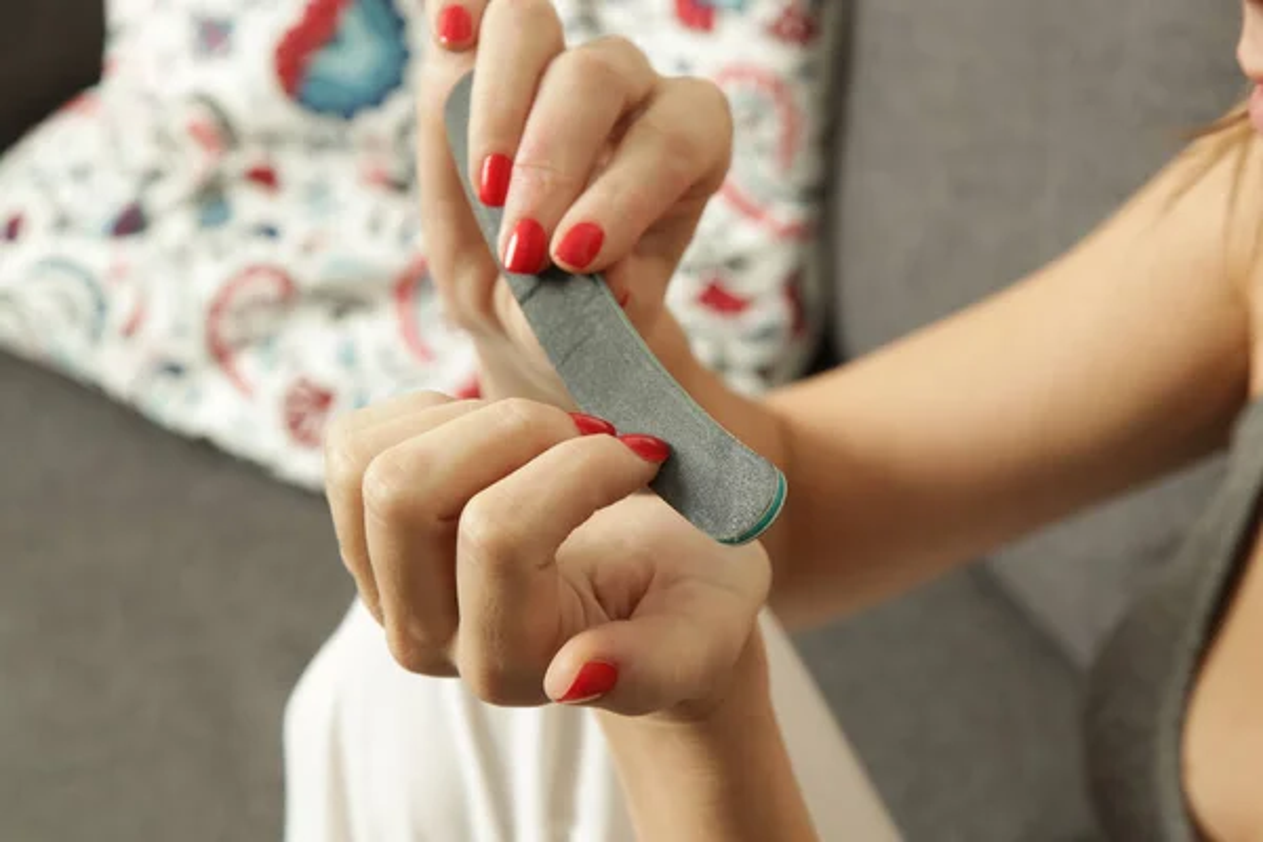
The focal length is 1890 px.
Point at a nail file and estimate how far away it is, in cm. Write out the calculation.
Location: (632, 382)
Edge pixels: (447, 104), (754, 537)
Size in pixels = √((754 − 447)² + (537 − 104)²) = 531 px
Real size ≈ 16.0 cm
Distance from the camera = focal length × real size / size in pixels = 1890 × 16.0 / 531 = 56.9 cm
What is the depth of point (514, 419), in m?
0.523
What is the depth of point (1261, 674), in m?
0.709
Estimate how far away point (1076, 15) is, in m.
0.819
